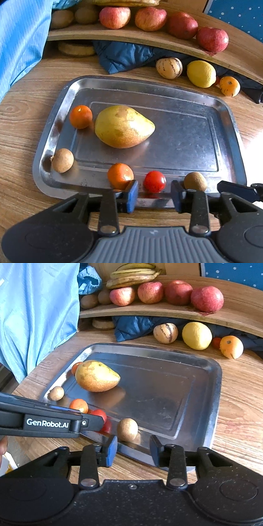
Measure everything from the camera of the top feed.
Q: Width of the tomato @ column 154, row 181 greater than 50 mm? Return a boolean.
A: false
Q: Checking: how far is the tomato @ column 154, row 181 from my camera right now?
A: 168 mm
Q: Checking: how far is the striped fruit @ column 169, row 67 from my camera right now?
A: 261 mm
